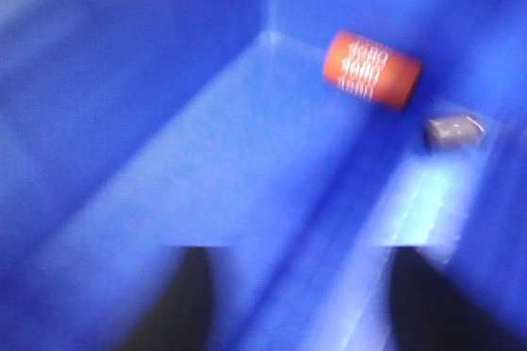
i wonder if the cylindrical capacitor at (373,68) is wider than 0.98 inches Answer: Yes.
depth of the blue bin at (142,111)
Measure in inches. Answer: 13.2 inches.
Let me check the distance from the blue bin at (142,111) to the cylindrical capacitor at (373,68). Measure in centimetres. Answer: 20.0 centimetres.
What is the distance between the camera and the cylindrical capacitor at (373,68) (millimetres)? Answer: 415 millimetres.
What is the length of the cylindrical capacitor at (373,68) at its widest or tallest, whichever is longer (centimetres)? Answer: 8.5 centimetres.
